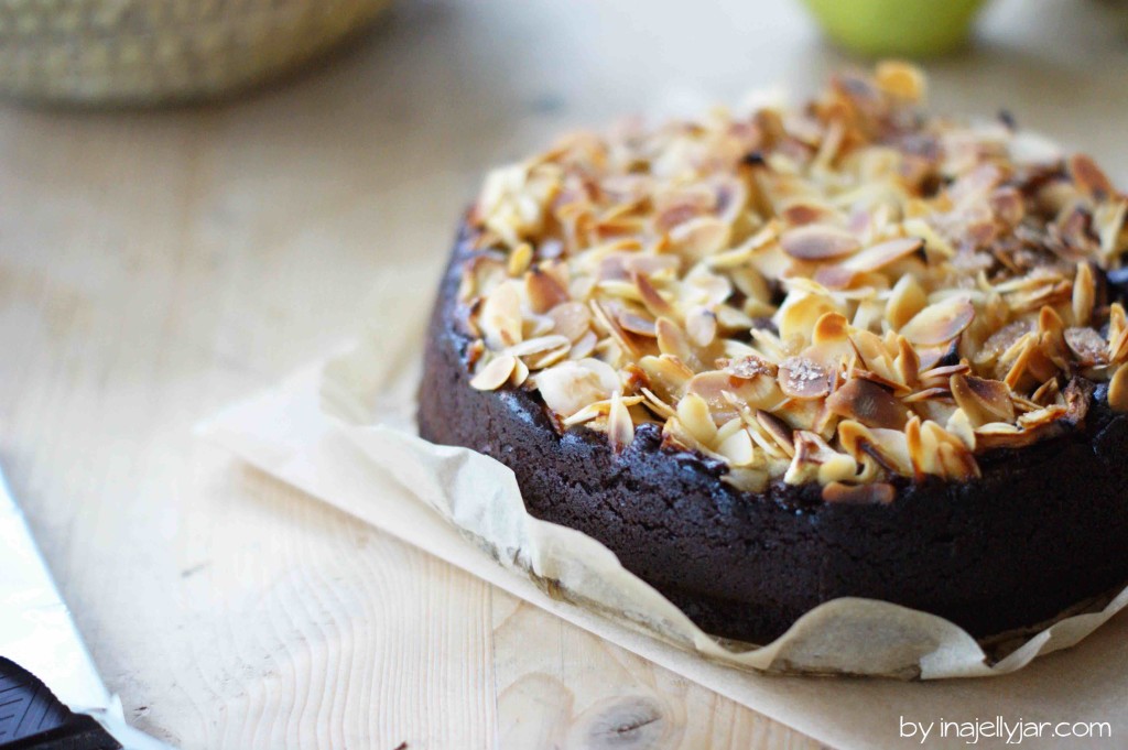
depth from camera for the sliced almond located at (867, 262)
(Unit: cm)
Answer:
~35.7 cm
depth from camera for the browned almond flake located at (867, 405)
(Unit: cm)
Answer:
~32.2 cm
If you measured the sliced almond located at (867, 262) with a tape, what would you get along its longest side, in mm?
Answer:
~23 mm
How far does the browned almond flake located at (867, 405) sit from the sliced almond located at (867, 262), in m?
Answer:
~0.045 m
